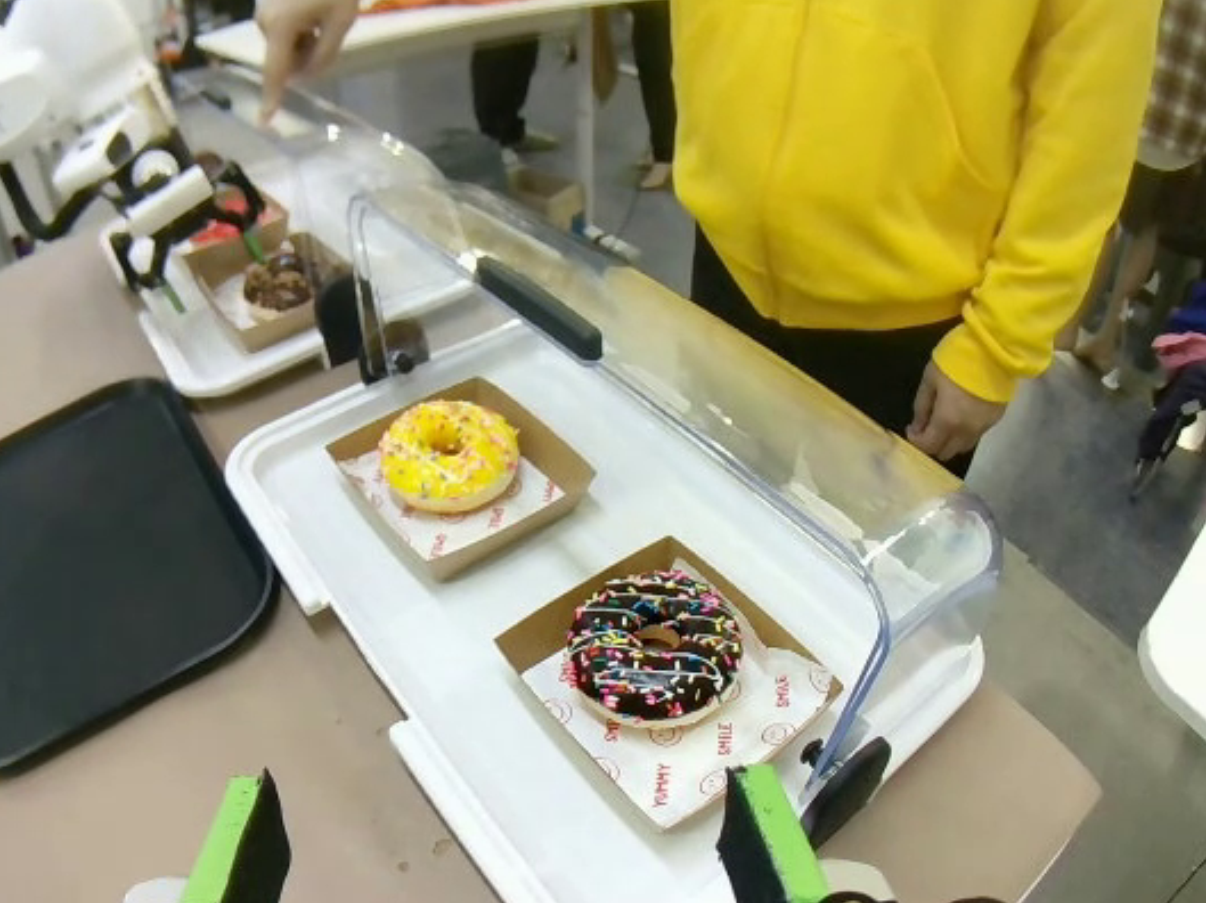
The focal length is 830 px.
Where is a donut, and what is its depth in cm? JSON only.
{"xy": [653, 646], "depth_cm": 45.2}
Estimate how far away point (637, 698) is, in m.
0.421
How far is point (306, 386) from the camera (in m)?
0.693
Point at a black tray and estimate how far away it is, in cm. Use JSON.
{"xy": [90, 557], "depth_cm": 56.0}
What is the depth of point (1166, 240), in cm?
158.3
